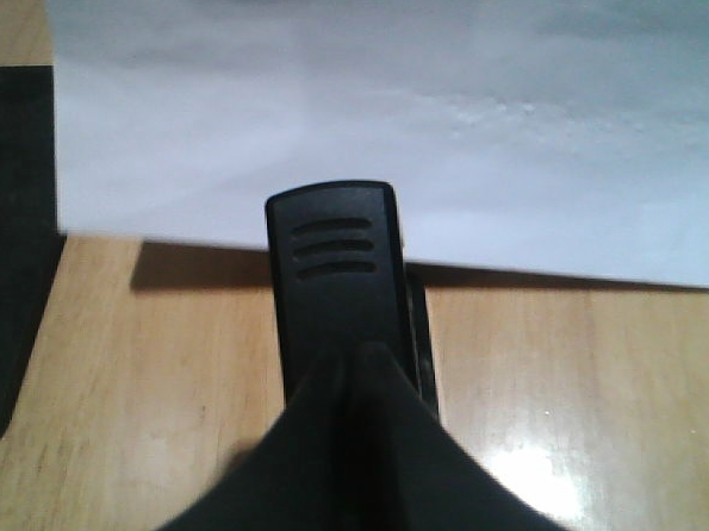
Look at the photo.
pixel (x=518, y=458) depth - 196 mm
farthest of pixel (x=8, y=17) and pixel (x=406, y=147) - pixel (x=8, y=17)
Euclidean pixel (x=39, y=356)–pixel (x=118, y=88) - 106 mm
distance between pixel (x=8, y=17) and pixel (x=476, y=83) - 251 mm
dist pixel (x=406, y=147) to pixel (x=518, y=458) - 118 mm
